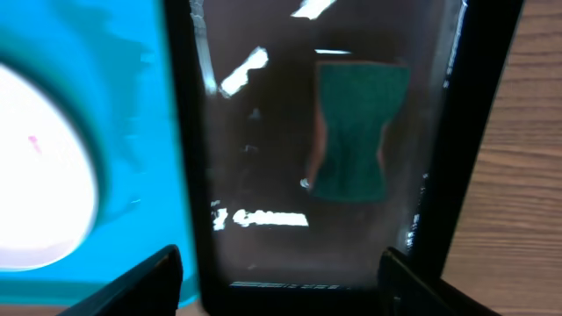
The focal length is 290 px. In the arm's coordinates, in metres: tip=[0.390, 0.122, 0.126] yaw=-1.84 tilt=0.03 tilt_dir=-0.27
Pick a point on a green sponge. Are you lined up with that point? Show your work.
Green sponge: at (362, 87)
Spot straight below the gripper: (279, 136)
Gap right in the image ≈ 0.051 m
Gap up in the image ≈ 0.041 m
Image right, in the arm's axes = (cos(yaw), sin(yaw)) = (cos(-1.84), sin(-1.84)) = (-0.266, -0.964)
Image up, in the arm's axes = (-sin(yaw), cos(yaw)) = (0.964, -0.266)
Move = gap right × image right + gap up × image up = 0.051 × (-0.266, -0.964) + 0.041 × (0.964, -0.266) = (0.026, -0.060) m
New position = tip + move = (0.390, 0.122) + (0.026, -0.060) = (0.416, 0.062) m
Length of the move = √(0.026² + (-0.060)²) = 0.065 m
Lined up (within 0.02 m)? 0.065 ≥ 0.02, so no
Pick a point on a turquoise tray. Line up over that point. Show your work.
Turquoise tray: at (86, 46)
Spot straight below the gripper: (279, 136)
Gap right in the image ≈ -0.130 m
Gap up in the image ≈ 0.063 m
Image right, in the arm's axes = (cos(yaw), sin(yaw)) = (cos(-1.84), sin(-1.84)) = (-0.266, -0.964)
Image up, in the arm's axes = (-sin(yaw), cos(yaw)) = (0.964, -0.266)
Move = gap right × image right + gap up × image up = -0.130 × (-0.266, -0.964) + 0.063 × (0.964, -0.266) = (0.095, 0.109) m
New position = tip + move = (0.390, 0.122) + (0.095, 0.109) = (0.485, 0.231) m
Length of the move = √(0.095² + 0.109²) = 0.145 m
Already lined up (within 0.02 m)? 0.145 ≥ 0.02, so no
